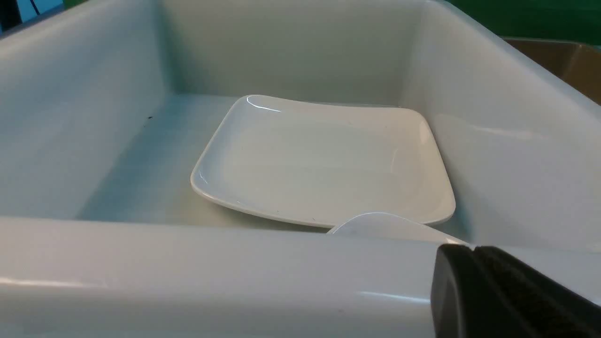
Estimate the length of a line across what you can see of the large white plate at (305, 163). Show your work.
Physical span ≈ 24.5 cm
Edges: (203, 153), (446, 175)
Span in pixels = √((446 − 203)² + (175 − 153)²) = 244 px
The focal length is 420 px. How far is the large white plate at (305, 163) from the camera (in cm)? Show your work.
Distance = focal length × physical span ÷ span in pixels = 420 × 24.5 ÷ 244 = 42.2 cm
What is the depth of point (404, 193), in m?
0.41
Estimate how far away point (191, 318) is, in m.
0.13
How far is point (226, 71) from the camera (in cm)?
56.5
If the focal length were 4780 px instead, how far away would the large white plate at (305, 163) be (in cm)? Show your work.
Distance = focal length × physical span ÷ span in pixels = 4780 × 24.5 ÷ 244 = 480.0 cm
